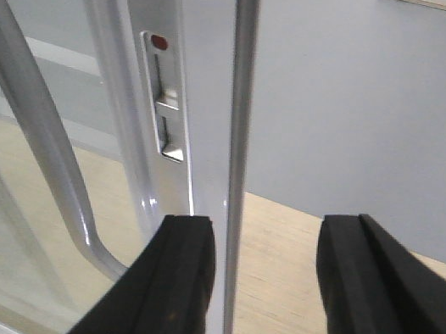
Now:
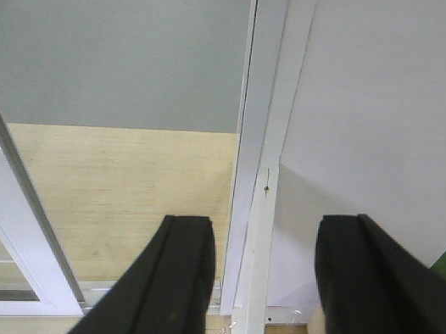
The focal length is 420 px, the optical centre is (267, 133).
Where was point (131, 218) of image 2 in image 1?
[277, 326]
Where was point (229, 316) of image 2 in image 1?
out of view
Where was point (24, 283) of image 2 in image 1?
out of view
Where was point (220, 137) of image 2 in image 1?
hidden
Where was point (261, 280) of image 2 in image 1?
out of view
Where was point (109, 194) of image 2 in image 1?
[261, 286]
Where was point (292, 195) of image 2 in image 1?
out of view
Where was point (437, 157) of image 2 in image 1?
out of view
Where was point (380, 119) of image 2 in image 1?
out of view
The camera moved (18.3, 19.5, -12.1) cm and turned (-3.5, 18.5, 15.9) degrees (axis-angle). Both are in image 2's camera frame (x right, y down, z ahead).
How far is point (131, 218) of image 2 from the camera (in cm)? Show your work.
In image 1: (277, 326)
Lens distortion: small
With the camera's turn undone = (277, 326) rotated by (3.5, -18.5, -15.9) degrees = (191, 309)
Parallax in y = 309 - 218 = 91 px
Pixels from centre = 309 - 133 = 176 px
Depth = (focal length * move down - pixels from centre * move ahead) / parallax = (420 * 19.5 - 176 * (-12.1)) / 91 = (8190 - (-2129.6)) / 91 = 10319.6 / 91 = 113.4 cm
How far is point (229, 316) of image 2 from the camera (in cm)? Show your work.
In image 1: out of view, so can't triangulate
Estimated depth ~ 103.5 cm
